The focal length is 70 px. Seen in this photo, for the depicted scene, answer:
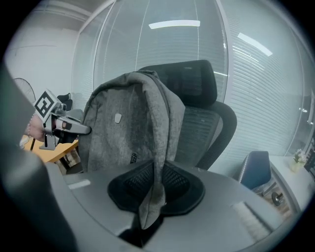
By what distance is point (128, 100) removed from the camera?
152 millimetres

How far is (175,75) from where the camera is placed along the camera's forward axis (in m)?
0.260

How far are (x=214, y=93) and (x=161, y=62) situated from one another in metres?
0.349

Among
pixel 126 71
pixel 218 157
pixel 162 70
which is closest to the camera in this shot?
pixel 218 157

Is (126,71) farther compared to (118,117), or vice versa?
(126,71)

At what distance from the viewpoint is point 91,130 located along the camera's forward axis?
18.3cm

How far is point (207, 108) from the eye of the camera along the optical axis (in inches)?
9.07

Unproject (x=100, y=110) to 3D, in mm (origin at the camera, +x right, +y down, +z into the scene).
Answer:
(-167, -43, 185)

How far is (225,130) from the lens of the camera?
190 millimetres

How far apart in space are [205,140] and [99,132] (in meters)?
0.350

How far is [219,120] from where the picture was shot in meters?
0.210

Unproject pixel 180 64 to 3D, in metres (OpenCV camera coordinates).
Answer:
(0.089, -0.249, 0.248)

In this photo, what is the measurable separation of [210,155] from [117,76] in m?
0.743

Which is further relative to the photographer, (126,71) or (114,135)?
(126,71)

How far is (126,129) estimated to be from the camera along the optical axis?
0.153 meters

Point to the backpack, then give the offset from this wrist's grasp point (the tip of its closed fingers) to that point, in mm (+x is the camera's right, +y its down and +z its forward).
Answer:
(128, 128), offset (-55, -45, 45)

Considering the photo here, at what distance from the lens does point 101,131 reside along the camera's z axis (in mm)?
177

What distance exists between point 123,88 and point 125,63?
0.471 m
